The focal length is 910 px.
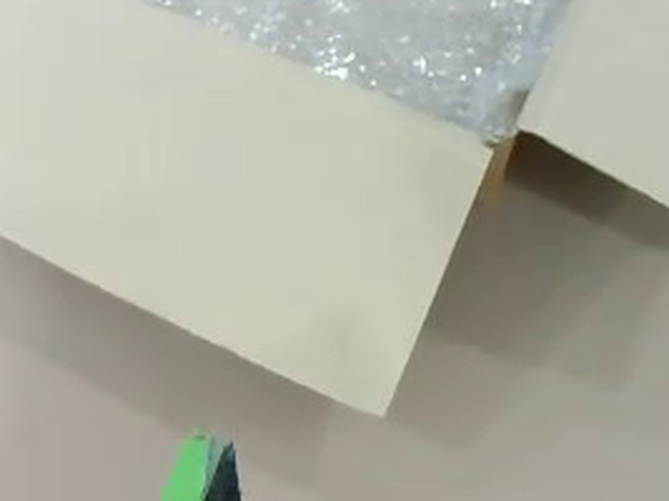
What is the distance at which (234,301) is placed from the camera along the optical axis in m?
0.396

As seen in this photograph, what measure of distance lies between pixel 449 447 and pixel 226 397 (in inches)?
4.43

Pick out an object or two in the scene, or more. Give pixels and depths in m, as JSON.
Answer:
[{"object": "cardboard box", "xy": [159, 161], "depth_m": 0.398}]

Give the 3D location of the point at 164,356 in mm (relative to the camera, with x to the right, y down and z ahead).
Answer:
(-87, 54, 456)

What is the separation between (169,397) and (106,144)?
131 mm

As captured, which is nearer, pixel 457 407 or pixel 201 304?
pixel 201 304

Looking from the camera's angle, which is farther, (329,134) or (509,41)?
(509,41)

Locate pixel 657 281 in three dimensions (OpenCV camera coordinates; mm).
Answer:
(163, 17, 440)

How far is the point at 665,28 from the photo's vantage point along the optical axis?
1.213 ft

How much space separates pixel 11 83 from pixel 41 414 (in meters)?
0.168

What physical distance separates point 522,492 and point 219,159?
21.2cm

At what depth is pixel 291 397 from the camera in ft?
1.461

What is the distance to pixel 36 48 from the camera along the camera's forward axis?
40.9cm

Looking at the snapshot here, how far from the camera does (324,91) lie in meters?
0.376

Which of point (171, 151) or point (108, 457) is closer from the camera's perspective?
point (171, 151)

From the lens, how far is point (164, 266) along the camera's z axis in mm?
403

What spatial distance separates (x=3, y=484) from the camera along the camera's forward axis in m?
0.448

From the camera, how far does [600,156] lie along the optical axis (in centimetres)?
35.7
